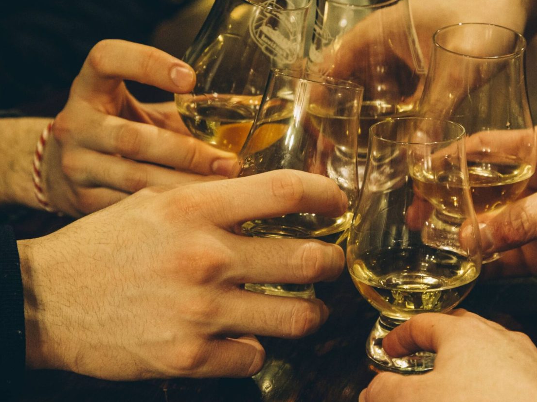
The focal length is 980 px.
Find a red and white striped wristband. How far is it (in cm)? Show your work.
Pixel: (37, 169)
Opposite edges: (43, 209), (50, 121)
Apparent size = sqrt((50 - 43)^2 + (209 - 121)^2) = 88 px
True size: about 5.3 cm
Depth = focal length * true size / apparent size = 980 * 5.3 / 88 = 59.0 cm
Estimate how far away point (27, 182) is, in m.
0.605
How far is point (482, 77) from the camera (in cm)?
48.3
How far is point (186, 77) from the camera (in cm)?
50.7
